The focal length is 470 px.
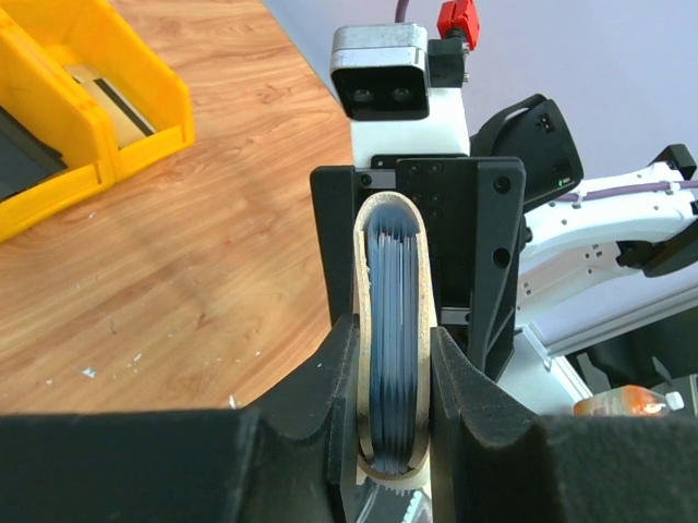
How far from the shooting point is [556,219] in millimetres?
377

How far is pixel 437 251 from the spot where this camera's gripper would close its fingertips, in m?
0.09

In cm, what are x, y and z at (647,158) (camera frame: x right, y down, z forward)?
(50.4, -17.5, 74.2)

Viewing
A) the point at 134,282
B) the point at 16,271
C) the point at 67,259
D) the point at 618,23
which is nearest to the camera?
the point at 16,271

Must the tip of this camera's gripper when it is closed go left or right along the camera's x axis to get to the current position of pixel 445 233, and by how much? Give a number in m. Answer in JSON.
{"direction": "right", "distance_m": 0.031}

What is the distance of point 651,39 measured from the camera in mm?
670

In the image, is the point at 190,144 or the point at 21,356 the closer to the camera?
the point at 21,356

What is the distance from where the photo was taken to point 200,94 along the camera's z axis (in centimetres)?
66.8

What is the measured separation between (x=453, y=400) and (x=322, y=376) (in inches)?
1.07

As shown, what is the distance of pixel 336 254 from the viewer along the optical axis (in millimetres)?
219

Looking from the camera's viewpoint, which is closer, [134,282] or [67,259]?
[67,259]

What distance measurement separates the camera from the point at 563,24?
0.72 meters

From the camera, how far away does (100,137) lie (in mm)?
459

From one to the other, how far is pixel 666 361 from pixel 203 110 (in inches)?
100.13

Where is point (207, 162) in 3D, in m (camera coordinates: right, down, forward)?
(-0.177, -0.125, 0.621)

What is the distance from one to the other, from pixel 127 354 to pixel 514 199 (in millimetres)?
388

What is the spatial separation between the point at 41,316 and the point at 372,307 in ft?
1.30

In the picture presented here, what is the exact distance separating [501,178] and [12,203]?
0.39m

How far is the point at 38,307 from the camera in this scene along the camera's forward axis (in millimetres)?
427

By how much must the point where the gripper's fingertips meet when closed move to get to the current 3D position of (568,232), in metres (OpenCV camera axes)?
(0.170, -0.045, 0.233)

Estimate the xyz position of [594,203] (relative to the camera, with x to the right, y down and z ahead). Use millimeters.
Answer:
(216, -51, 391)

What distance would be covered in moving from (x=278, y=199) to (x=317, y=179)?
18.14 inches

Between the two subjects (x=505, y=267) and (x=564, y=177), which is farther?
(x=564, y=177)

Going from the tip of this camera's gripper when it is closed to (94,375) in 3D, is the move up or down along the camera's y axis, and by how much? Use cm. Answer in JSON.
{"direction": "down", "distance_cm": 7.8}

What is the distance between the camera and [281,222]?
65.5 cm

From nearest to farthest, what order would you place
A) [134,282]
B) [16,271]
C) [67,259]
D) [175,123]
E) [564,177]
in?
[564,177]
[16,271]
[67,259]
[134,282]
[175,123]

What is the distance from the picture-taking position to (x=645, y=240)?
0.42 meters
